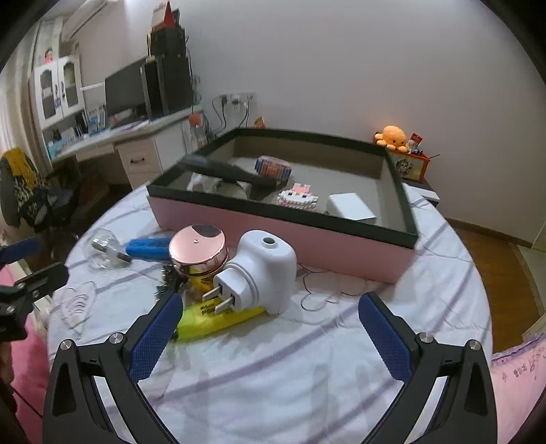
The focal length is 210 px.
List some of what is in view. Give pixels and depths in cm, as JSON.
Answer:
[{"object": "orange plush", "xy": [392, 137], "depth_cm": 86.7}, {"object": "white charger", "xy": [351, 207], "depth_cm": 21.2}, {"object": "yellow marker", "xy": [218, 318], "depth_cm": 14.0}, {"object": "white plug adapter", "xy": [263, 270], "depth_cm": 13.2}, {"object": "rose-gold capped jar", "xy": [198, 253], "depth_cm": 14.1}]

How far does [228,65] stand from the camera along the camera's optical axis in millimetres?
944

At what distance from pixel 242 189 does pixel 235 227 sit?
0.170 feet

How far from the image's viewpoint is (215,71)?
0.979 m

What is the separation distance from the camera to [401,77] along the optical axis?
761 mm

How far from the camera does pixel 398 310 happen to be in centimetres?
14.4

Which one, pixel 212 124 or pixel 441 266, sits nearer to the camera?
pixel 441 266

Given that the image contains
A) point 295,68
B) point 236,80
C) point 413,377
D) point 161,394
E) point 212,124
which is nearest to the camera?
point 413,377

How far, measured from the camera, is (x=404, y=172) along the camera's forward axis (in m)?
0.951

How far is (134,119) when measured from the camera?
1037mm

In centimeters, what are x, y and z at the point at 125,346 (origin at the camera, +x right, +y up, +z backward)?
(-5.3, -4.2, -5.7)

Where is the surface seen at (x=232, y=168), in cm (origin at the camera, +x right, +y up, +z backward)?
(-3.6, 6.4, -19.7)

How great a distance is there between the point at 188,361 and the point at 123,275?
12.0cm

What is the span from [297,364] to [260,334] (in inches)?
1.38

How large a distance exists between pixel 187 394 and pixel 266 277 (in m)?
0.100

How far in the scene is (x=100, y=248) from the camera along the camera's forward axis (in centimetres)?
19.2

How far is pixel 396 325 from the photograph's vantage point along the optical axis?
0.231 feet

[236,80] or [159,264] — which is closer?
[159,264]
